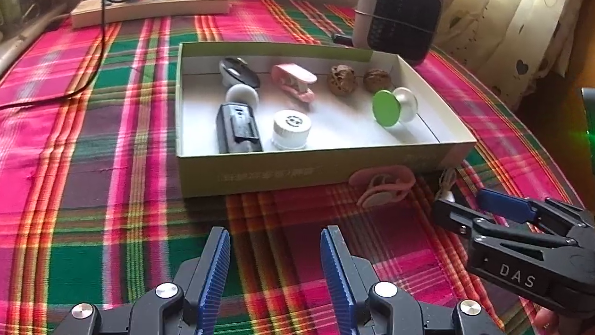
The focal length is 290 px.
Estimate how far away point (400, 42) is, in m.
0.33
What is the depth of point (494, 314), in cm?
13.5
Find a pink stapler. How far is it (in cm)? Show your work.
Location: (288, 76)
Edge pixels: (272, 67), (313, 91)
Size in the image = √((313 - 272)² + (91 - 67)²) = 48 px
Physical size ≈ 4.3 cm
Distance from the camera = focal length × physical size / size in the image = 290 × 4.3 / 48 = 26.0 cm
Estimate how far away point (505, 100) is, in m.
0.73
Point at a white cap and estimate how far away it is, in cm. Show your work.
Location: (291, 123)
Edge pixels: (273, 128), (308, 131)
Size in the image = √((308 - 273)² + (131 - 128)²) = 35 px
Physical size ≈ 2.4 cm
Distance from the camera = focal length × physical size / size in the image = 290 × 2.4 / 35 = 19.9 cm
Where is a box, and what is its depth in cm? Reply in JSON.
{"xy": [254, 170], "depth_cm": 16.2}
